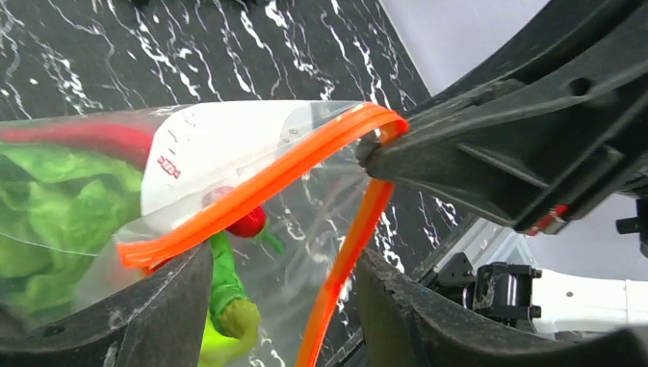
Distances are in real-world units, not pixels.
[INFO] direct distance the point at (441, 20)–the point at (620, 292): 48.5 centimetres
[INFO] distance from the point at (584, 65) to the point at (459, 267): 54.0 centimetres
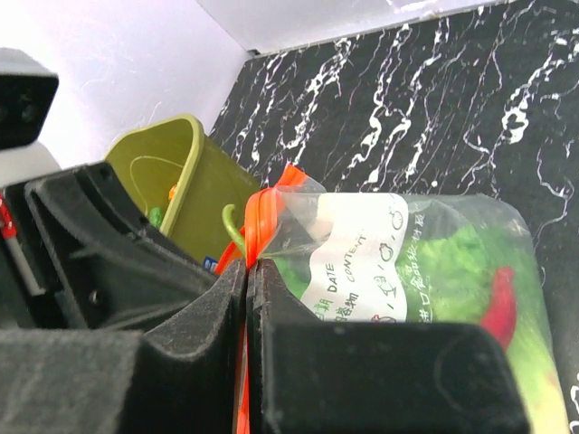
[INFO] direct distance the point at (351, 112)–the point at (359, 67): 8.6 centimetres
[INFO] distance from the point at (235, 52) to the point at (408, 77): 45.8 centimetres
